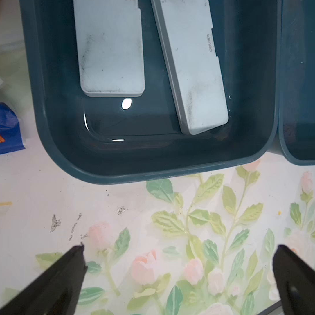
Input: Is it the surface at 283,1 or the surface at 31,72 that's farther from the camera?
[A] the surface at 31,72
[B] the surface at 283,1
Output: B
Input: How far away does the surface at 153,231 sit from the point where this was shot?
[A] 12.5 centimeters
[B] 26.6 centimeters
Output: B
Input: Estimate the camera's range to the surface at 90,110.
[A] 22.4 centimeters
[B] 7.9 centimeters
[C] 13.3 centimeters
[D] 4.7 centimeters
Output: A
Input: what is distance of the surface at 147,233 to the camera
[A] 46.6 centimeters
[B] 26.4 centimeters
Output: B
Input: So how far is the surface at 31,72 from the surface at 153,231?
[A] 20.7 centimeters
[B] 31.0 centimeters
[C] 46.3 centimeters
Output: A
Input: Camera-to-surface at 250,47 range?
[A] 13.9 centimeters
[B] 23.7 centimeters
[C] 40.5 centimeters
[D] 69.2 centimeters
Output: B
